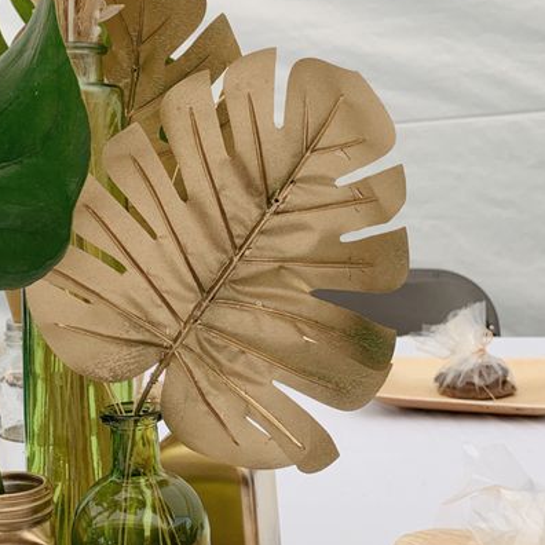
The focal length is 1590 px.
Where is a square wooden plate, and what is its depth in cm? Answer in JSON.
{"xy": [525, 402], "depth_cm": 158.4}
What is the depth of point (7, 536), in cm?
85.5
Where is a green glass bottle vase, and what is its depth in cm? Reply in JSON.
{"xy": [63, 390], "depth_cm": 96.8}
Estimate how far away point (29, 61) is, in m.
0.819
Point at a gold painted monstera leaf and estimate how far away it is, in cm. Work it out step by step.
Position in the image: (240, 260)
Endpoints: (178, 434), (314, 62)
Size in pixels = √((314 - 178)² + (434 - 62)²) = 396 px
Real size ≈ 22.5 cm
Distance from the camera = focal length · real size / size in pixels = 1590 · 22.5 / 396 = 90.3 cm
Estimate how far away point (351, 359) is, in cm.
91.4
